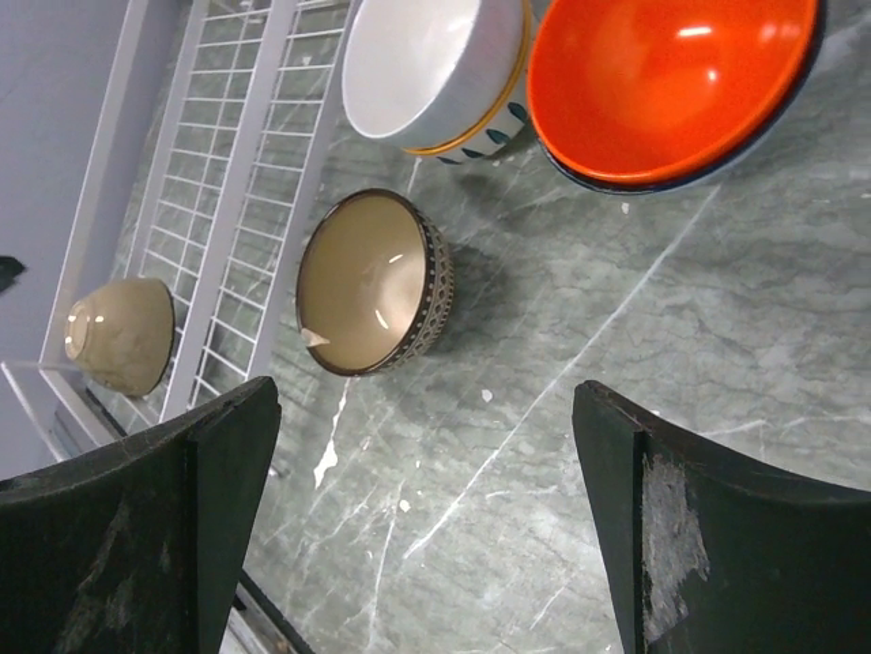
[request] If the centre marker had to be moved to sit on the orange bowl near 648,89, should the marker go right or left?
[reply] right
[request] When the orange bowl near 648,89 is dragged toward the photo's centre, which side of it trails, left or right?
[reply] right
